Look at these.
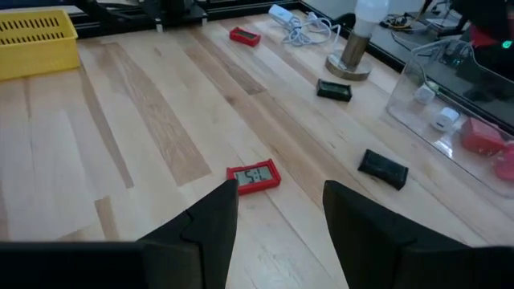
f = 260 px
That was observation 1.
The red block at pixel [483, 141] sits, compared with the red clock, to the right in the photo.
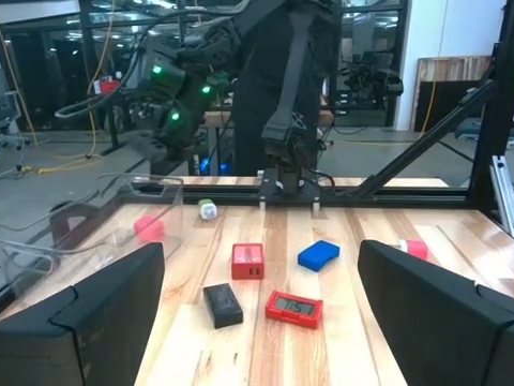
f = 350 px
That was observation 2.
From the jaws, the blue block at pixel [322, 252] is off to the right as seen in the photo.
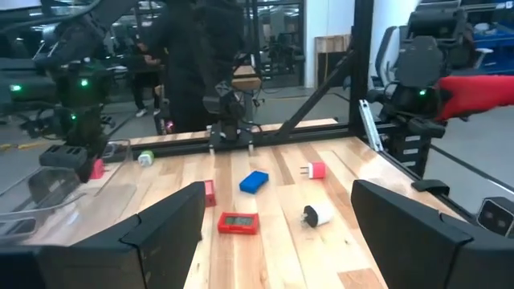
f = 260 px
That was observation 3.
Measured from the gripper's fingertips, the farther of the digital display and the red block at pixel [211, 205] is the red block.
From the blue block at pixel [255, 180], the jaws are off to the right as seen in the photo.
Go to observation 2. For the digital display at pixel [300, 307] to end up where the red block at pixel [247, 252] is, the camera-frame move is 59mm to the left, 50mm up and 97mm forward.
